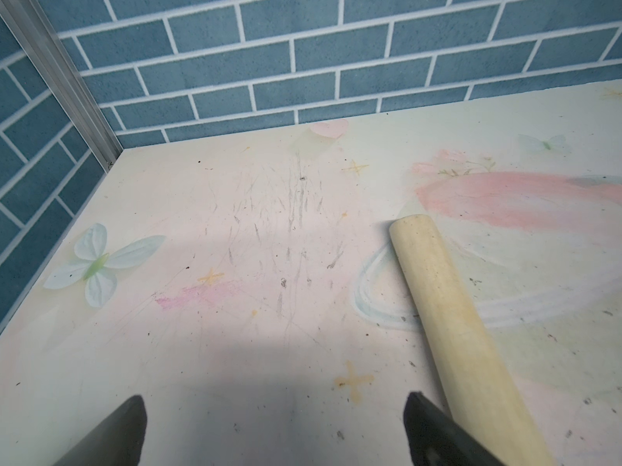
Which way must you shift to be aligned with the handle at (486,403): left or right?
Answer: right
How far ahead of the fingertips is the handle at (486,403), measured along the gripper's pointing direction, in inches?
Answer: 0.9 in
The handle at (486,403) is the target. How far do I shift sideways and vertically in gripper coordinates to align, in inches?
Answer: 4.3 in to the right and 1.5 in down
